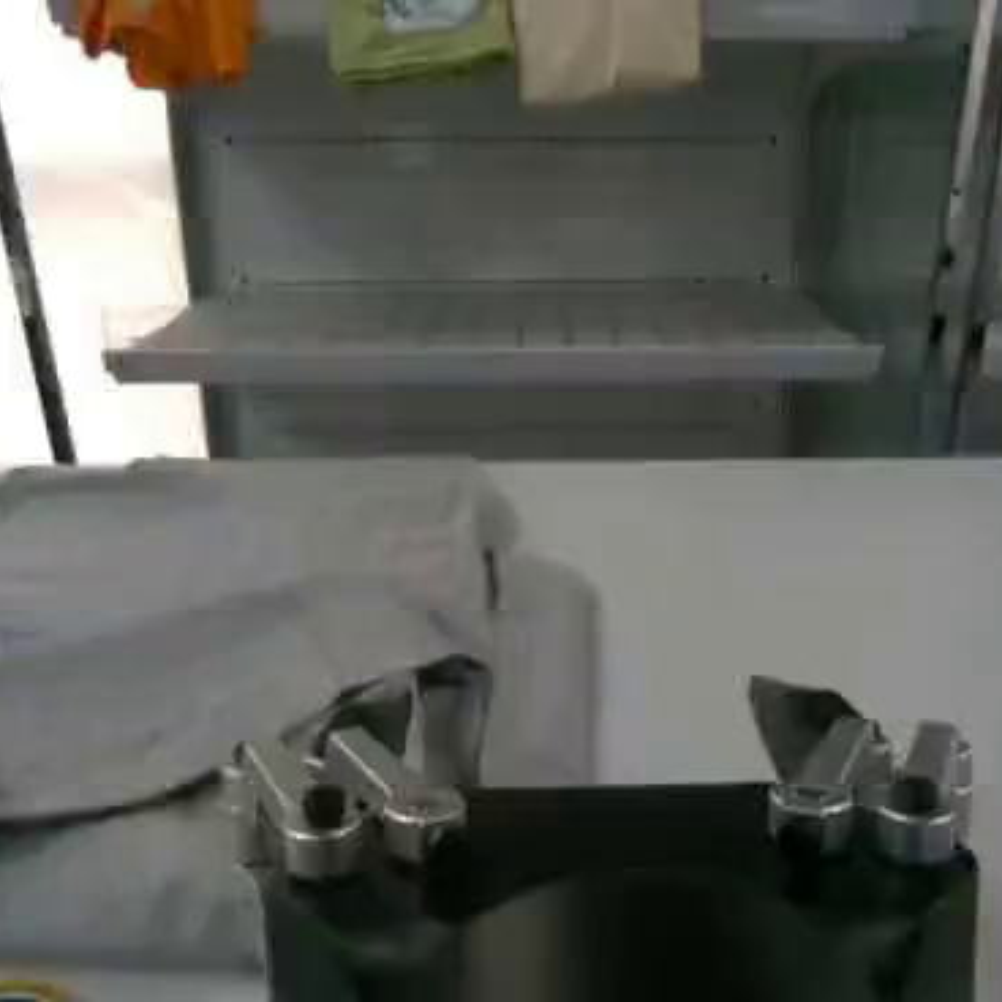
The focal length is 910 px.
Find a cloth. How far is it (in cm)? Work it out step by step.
Pixel: (597, 47)
Endpoints: (518, 51), (701, 51)
Size in pixels = 701 - 518 = 183 px
Real size ≈ 18.8 cm
Distance = focal length × real size / size in pixels = 910 × 18.8 / 183 = 93.5 cm
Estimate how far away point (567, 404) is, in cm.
142.0
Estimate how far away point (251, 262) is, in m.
1.356
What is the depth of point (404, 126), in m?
1.288
